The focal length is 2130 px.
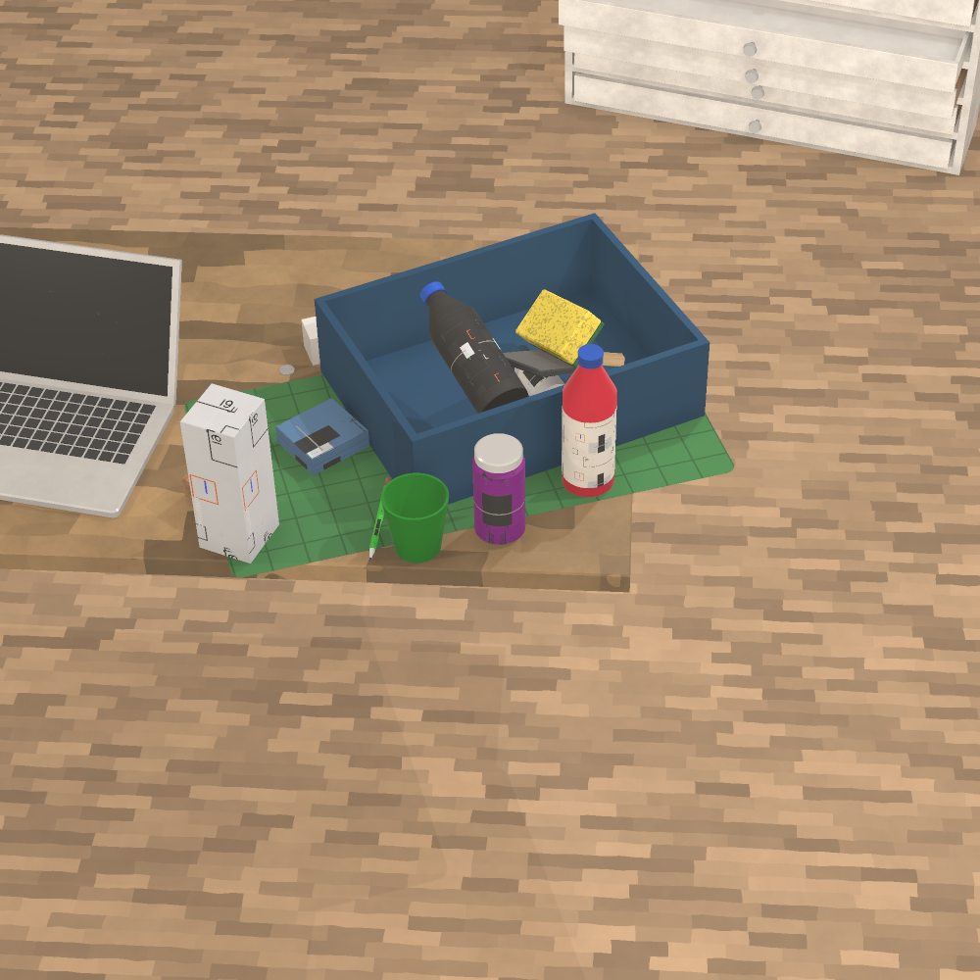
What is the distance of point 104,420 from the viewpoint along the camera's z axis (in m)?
2.68

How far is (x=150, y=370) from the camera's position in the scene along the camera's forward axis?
8.855 ft

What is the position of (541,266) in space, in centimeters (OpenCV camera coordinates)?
(6.8, -29.5, 280.9)

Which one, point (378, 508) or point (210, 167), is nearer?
point (378, 508)

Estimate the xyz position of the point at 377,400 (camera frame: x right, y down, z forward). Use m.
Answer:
(-0.135, -0.108, 2.565)

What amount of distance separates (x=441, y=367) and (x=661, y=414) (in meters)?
0.30

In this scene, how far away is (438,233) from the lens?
428.1 cm

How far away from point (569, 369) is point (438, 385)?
0.19 meters

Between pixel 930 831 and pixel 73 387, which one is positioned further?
pixel 930 831

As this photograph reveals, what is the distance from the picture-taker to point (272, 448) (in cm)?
266.1

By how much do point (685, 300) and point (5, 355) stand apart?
171.1cm

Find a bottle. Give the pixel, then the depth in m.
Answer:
[589, 426], 2.508 m

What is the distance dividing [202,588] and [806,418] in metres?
1.13

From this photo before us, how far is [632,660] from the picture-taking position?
3.44 m

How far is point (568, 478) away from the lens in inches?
101.61

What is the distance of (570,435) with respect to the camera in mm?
2530

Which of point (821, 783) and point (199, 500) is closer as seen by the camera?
point (199, 500)

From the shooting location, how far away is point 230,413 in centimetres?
240.5
